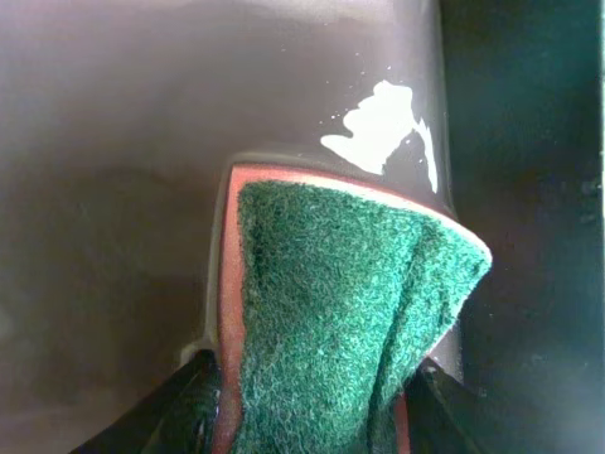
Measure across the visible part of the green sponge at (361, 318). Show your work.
Real size ~ 4.1 cm
Endpoints: (243, 316), (454, 321)
Size in the image = sqrt((454 - 243)**2 + (321 - 316)**2) = 211 px
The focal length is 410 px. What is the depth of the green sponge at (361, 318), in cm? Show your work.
Distance from the camera = focal length * real size / size in the image = 410 * 4.1 / 211 = 8.0 cm
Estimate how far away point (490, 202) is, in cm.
8.4
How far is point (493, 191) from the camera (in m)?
0.082
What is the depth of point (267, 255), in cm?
7.6
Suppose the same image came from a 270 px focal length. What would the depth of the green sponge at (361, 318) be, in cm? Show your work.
Distance from the camera = focal length * real size / size in the image = 270 * 4.1 / 211 = 5.2 cm
